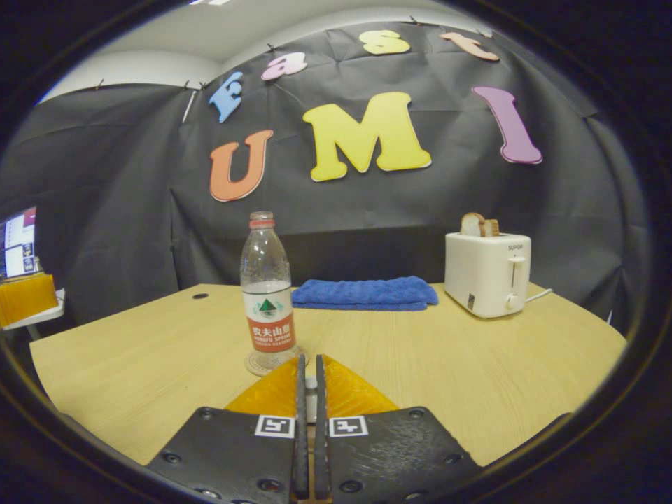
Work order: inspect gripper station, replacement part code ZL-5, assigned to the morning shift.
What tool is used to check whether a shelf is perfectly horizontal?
A spirit level
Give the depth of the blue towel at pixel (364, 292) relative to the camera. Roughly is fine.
56cm
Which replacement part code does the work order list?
The work order lists part code ZL-5.
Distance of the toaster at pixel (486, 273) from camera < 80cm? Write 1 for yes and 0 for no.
1
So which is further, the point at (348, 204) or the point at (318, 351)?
the point at (348, 204)
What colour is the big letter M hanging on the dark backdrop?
The letter M is yellow.
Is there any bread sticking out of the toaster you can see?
Yes, slices of bread are poking out of the top of the toaster.
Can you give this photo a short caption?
A gripper reaches over a wooden table with household items, in front of a black curtain decorated with colourful letters.
